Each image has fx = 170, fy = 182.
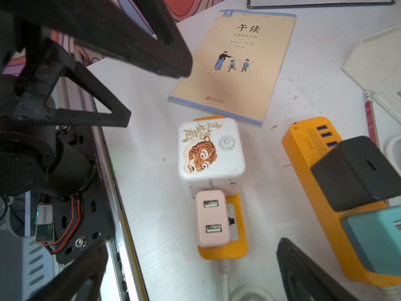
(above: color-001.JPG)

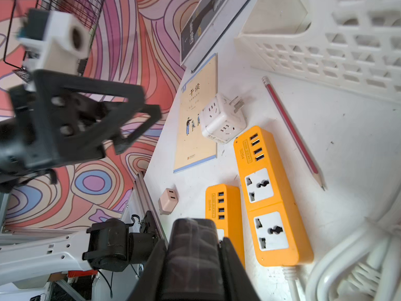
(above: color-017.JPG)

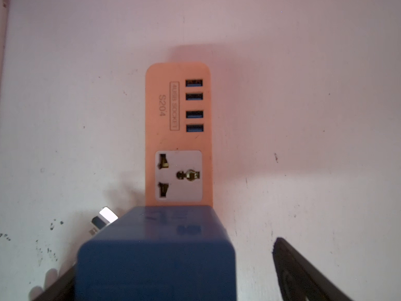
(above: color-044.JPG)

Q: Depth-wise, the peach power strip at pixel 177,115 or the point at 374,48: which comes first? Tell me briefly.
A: That's the peach power strip at pixel 177,115.
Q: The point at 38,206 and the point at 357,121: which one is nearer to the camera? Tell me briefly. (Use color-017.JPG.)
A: The closer one is the point at 357,121.
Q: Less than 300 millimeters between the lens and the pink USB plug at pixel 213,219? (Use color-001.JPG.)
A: Yes
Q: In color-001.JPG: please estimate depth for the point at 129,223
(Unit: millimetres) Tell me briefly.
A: 216 millimeters from the camera.
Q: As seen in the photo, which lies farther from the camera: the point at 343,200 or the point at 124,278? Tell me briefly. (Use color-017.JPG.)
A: That's the point at 124,278.
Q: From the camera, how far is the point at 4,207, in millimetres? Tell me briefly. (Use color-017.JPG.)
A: About 486 millimeters from the camera.
